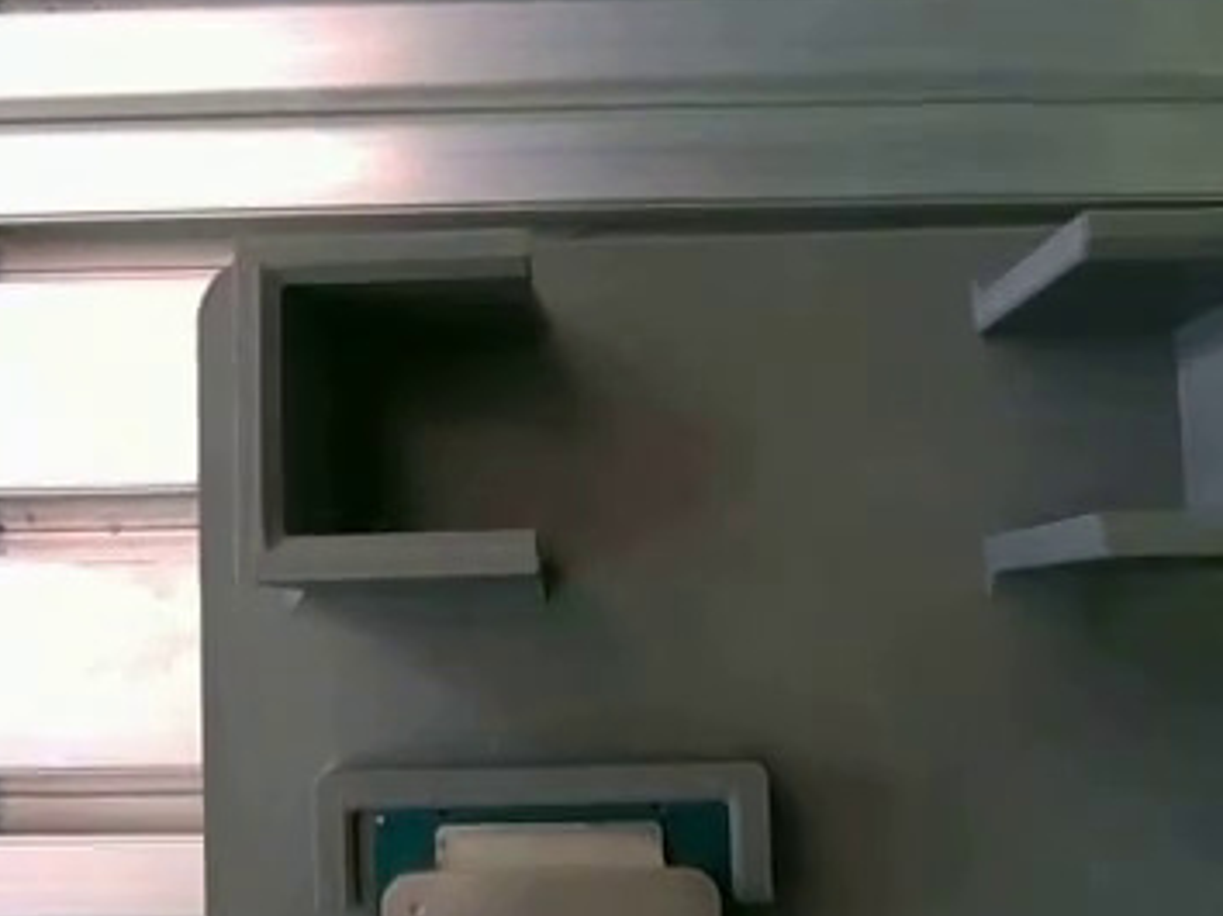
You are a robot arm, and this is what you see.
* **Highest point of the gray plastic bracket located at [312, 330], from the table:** 4.7 cm
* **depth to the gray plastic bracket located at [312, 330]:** 16.7 cm
